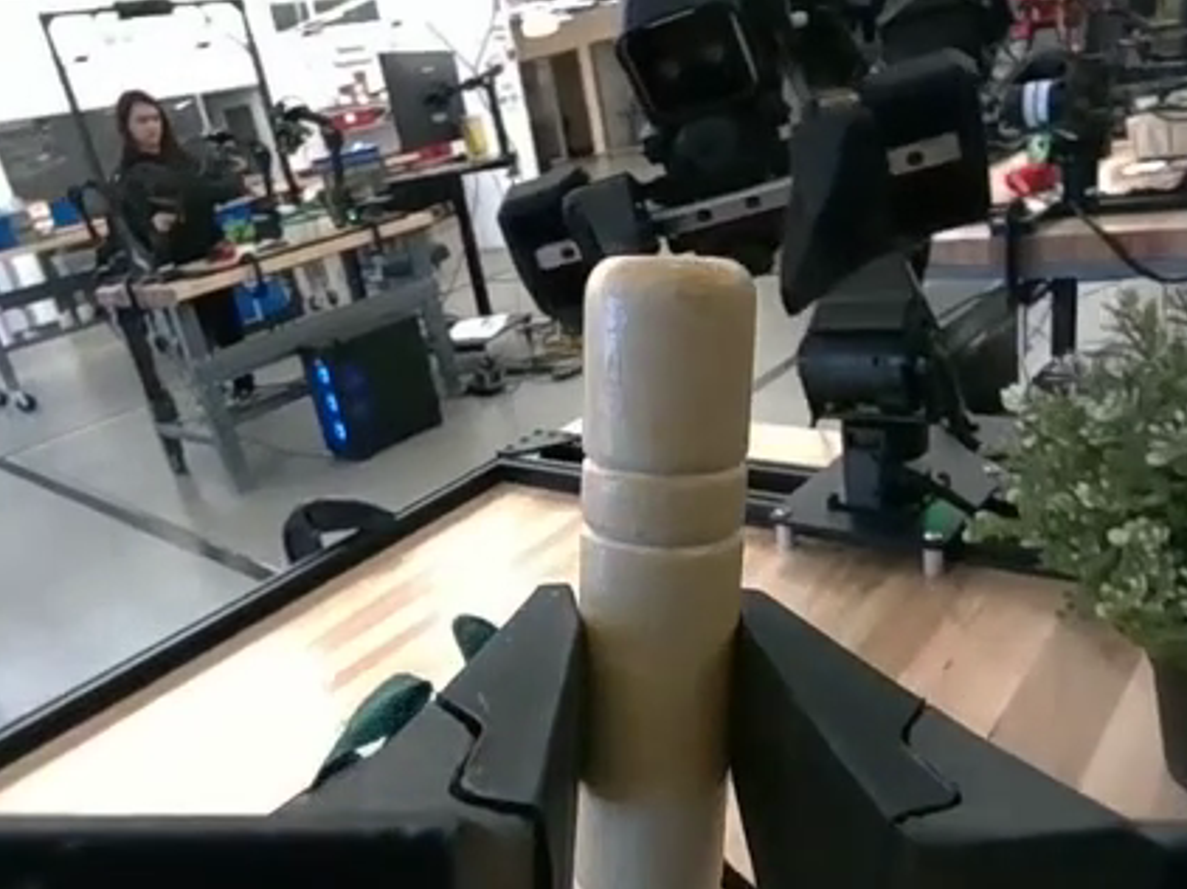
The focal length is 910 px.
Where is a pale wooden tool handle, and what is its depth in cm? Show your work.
Position in the image: (668, 305)
Edges: (582, 617), (734, 621)
Apparent span = √((734 - 582)² + (621 - 617)²) = 152 px
Physical span ≈ 1.6 cm
Depth = focal length · physical span / apparent span = 910 · 1.6 / 152 = 9.6 cm
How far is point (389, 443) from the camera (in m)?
3.77
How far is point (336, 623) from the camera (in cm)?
68.5
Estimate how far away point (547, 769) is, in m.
0.07
